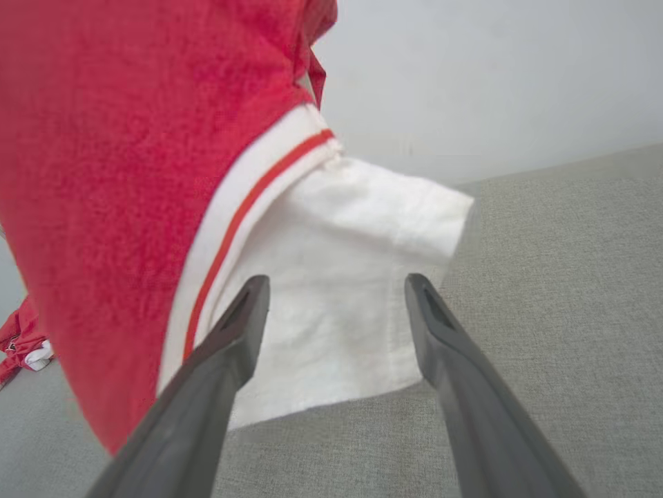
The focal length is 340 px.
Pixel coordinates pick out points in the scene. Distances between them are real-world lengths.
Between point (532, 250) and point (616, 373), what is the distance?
0.113 m

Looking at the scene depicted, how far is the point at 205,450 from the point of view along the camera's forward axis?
0.210 ft

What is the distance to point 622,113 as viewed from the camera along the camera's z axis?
16.64 inches

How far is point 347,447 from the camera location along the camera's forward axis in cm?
20.6

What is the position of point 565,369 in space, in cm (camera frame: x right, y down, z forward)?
(13.7, 7.0, 18.9)

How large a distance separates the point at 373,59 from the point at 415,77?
0.064m

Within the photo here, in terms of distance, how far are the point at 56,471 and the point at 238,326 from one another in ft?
1.135

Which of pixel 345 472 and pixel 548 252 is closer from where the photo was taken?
pixel 345 472

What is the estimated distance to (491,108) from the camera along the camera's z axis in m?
0.464

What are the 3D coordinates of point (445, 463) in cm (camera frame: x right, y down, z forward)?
(6.2, 11.7, 18.0)

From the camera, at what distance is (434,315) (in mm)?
88

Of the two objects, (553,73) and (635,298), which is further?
(553,73)

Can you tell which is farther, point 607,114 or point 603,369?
point 607,114

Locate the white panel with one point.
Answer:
(334,277)

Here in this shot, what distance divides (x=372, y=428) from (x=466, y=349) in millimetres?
160

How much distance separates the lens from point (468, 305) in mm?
246

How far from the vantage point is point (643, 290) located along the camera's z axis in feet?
0.673

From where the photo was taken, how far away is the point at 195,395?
6.7 cm
